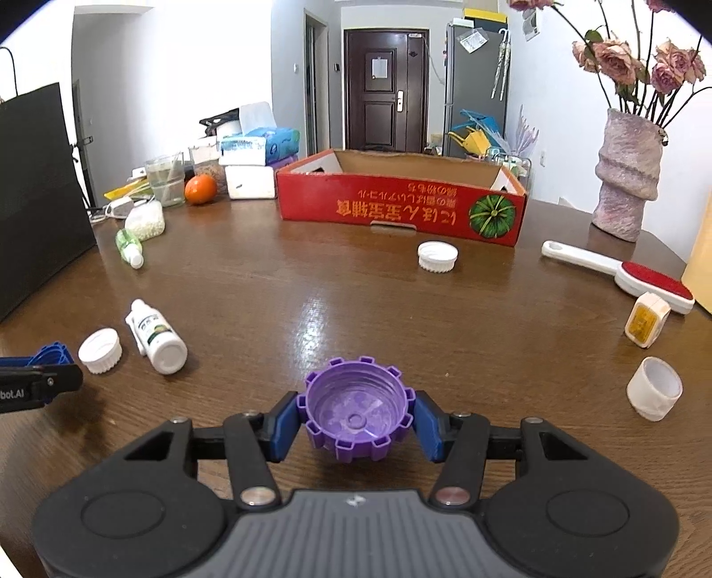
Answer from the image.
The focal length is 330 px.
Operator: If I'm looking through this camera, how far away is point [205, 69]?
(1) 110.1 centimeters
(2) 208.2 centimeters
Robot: 2
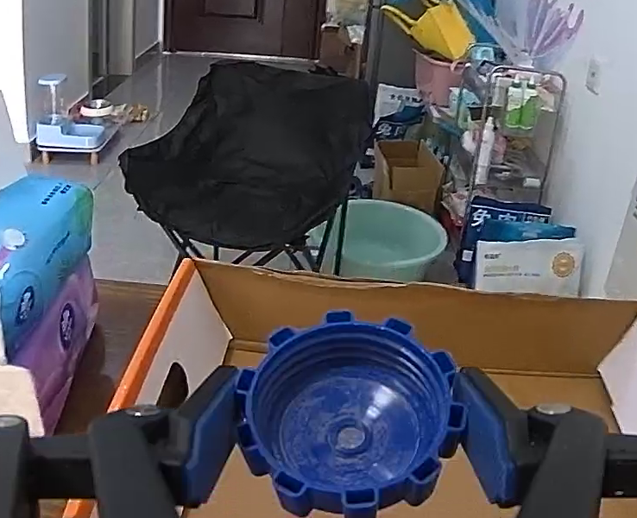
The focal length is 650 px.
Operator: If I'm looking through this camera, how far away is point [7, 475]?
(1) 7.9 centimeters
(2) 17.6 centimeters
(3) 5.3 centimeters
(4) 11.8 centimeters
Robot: 1
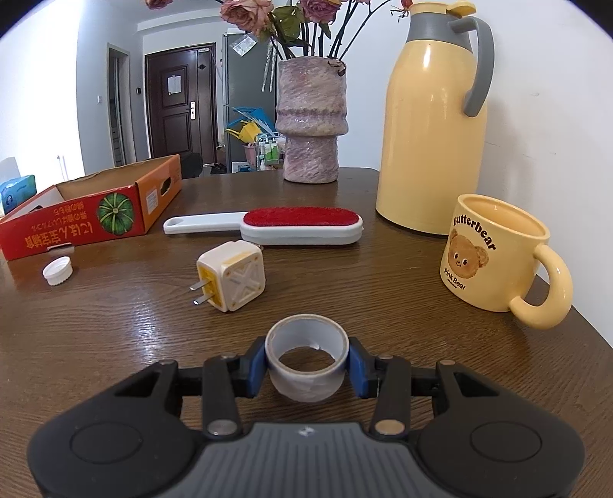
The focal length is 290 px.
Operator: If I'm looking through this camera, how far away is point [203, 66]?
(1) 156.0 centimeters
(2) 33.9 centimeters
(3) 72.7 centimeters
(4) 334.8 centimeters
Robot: 4
